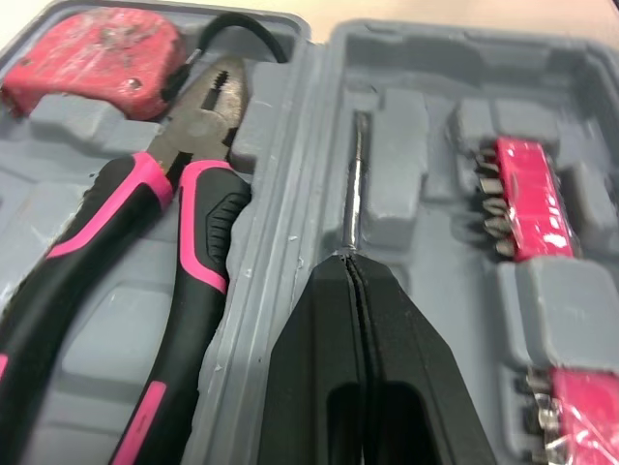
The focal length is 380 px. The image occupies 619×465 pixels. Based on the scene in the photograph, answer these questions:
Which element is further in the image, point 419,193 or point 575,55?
point 575,55

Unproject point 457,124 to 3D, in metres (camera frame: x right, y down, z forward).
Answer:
(0.053, -0.039, 0.137)

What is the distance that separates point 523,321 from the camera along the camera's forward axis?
9.8cm

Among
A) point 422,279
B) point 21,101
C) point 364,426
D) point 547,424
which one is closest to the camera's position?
point 364,426

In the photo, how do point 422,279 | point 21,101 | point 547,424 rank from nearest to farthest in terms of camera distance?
point 547,424 < point 422,279 < point 21,101

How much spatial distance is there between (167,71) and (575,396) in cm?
17.1

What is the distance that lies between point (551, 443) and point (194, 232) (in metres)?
0.099

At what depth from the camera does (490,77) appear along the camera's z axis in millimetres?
159

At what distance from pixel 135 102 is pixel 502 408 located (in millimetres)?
154

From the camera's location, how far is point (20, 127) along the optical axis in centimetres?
14.2

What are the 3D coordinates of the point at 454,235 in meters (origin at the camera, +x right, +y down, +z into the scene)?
(0.045, 0.001, 0.121)

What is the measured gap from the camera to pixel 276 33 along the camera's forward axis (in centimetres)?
16.6

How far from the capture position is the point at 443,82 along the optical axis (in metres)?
0.159

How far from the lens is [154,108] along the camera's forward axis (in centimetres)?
14.6

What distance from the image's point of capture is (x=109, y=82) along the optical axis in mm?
144

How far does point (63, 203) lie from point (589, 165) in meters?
0.177

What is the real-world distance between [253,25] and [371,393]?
0.516 ft

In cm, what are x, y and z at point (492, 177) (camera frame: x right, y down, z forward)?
(6.0, -1.8, 12.7)

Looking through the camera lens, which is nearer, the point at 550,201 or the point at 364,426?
the point at 364,426

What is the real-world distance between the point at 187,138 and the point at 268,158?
0.101ft

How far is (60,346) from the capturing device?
3.80 inches

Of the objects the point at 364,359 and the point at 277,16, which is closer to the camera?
the point at 364,359

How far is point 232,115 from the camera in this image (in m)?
0.138
